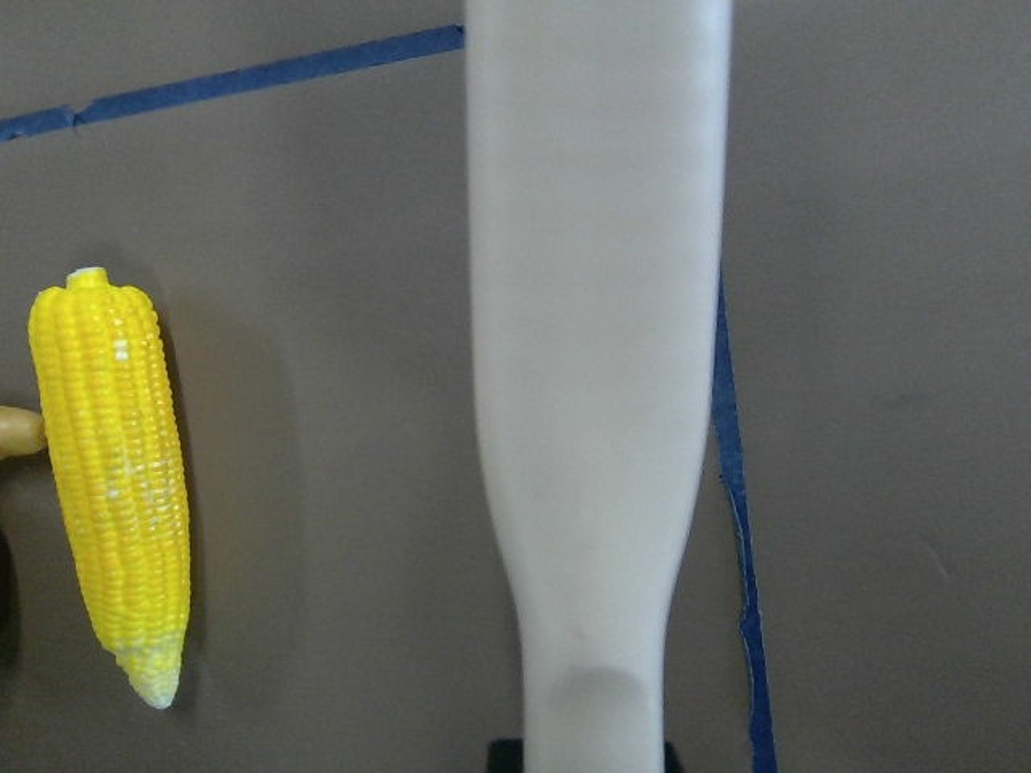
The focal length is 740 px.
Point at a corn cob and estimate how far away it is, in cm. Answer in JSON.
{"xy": [94, 338], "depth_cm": 29.7}
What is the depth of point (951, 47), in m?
0.281
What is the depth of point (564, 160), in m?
0.108
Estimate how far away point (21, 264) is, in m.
0.346
